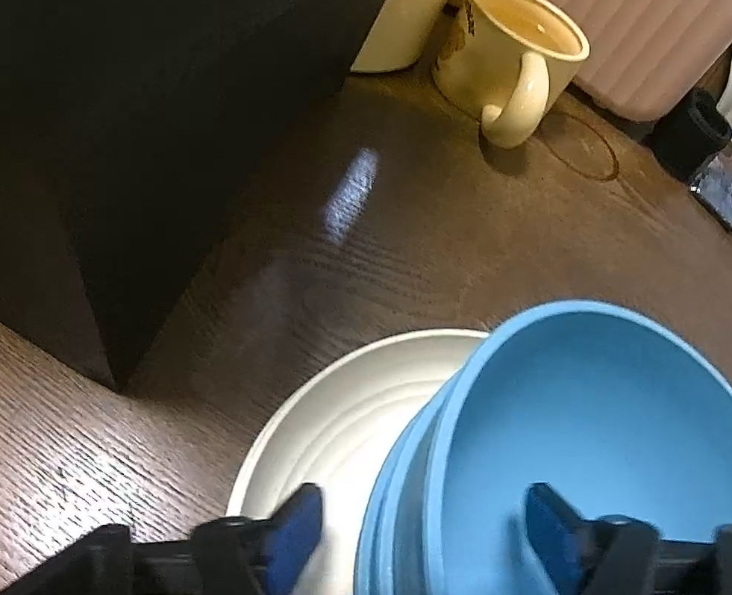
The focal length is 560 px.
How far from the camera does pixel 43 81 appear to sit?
93 millimetres

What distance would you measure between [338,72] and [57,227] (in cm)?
22.7

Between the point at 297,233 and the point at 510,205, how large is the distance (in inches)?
5.54

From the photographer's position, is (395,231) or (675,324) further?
(675,324)

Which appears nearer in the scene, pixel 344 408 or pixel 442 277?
pixel 344 408

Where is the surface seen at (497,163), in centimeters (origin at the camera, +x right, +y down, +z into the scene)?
(8.6, -9.1, 36.1)

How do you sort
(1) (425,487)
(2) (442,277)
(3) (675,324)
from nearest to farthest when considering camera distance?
1. (1) (425,487)
2. (2) (442,277)
3. (3) (675,324)

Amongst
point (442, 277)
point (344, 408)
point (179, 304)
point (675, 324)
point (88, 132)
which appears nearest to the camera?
point (88, 132)

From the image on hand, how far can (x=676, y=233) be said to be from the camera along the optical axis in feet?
1.291

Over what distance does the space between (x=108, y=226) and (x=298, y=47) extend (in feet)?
0.377

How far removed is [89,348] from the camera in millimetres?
185

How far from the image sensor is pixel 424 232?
30.9 centimetres

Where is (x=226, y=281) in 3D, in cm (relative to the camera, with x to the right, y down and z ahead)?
(-6.6, -0.8, 25.9)

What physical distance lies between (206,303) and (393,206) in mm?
121

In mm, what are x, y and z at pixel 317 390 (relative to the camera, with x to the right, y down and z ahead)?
(-18, 33, 202)

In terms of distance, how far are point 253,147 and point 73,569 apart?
20.2cm

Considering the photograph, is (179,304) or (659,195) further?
(659,195)

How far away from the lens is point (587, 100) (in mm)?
453

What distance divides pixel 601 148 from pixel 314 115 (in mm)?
238

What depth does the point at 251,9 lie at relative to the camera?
15.4cm

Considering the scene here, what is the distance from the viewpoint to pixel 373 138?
0.338 metres

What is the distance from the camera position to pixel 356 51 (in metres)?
0.325

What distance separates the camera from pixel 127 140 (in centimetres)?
13.4
